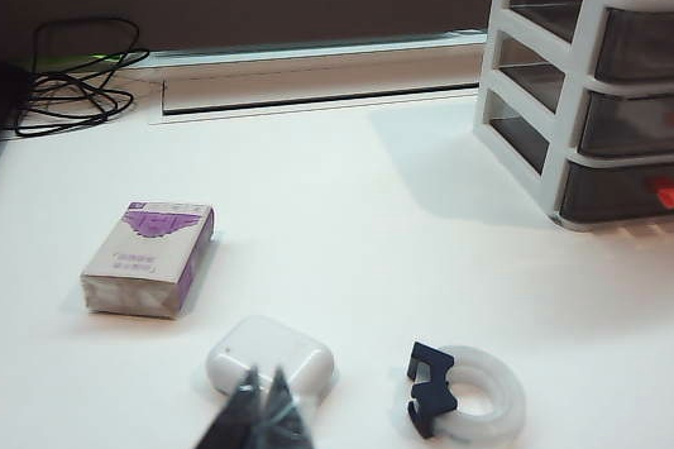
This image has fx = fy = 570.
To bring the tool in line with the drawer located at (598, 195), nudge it right.
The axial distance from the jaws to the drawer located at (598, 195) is 10.2 inches.
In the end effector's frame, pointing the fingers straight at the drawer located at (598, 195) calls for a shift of 7.4 inches to the right and 4.8 inches down.
